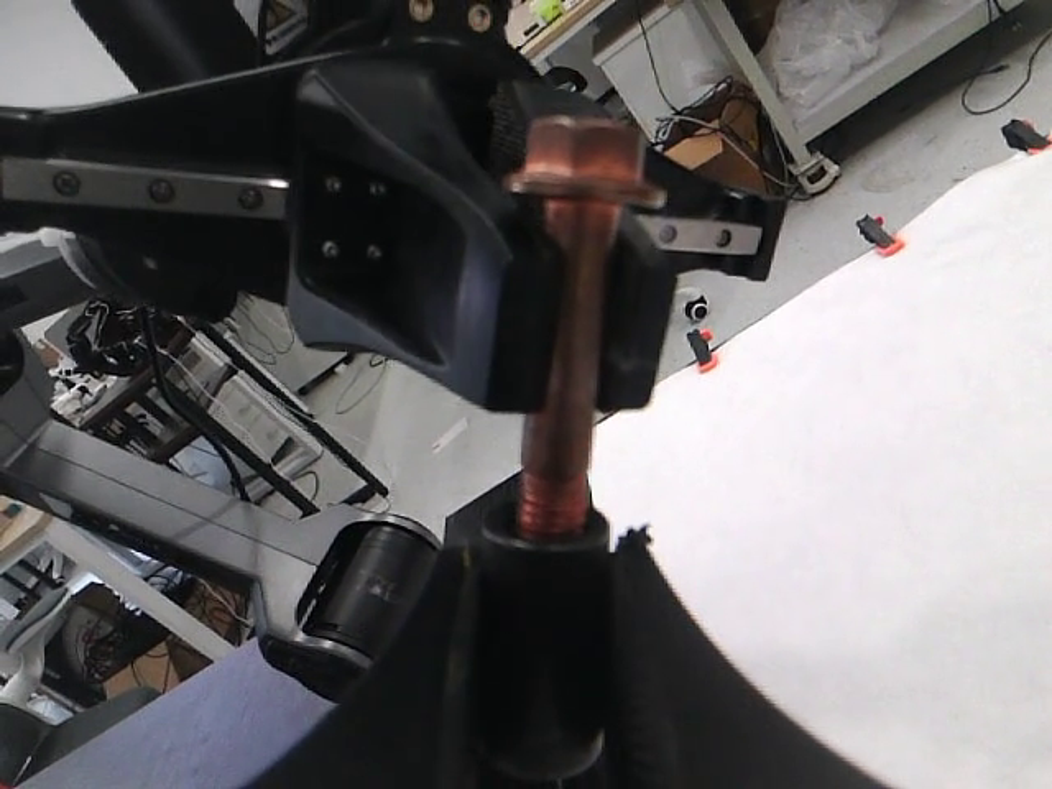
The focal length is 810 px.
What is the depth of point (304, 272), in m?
0.16
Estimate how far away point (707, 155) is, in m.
2.51
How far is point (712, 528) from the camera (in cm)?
55.3
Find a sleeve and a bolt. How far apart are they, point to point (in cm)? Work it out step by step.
Sleeve: at (544, 656), depth ≈ 10.1 cm
Bolt: at (567, 327), depth ≈ 10.0 cm
Offset in the image plane ≈ 4.1 cm
Depth offset = 10.1 − 10.0 = 0.1 cm
Total distance = √(offset in the image plane² + depth offset²) = √(4.1² + 0.1²) = 4.1 cm
